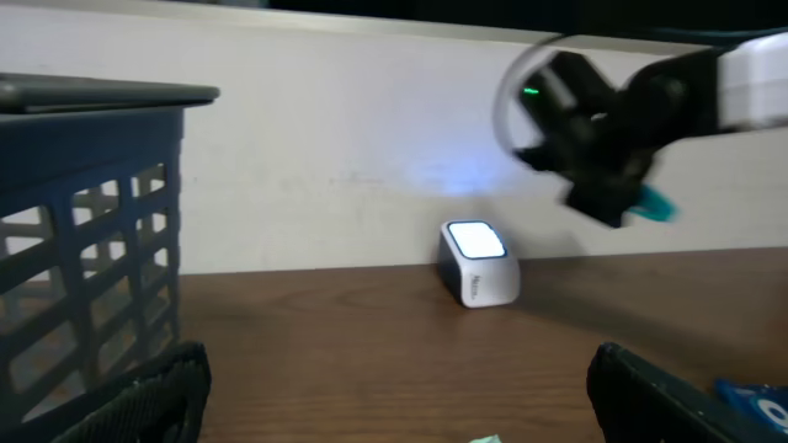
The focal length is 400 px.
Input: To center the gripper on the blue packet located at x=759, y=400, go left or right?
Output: The blue packet located at x=759, y=400 lies to the gripper's right.
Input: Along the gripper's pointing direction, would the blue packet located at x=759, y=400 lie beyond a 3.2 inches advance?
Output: yes
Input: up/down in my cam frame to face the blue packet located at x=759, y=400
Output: To aim directly at the blue packet located at x=759, y=400, the end effector must shift, in its own camera frame, down.
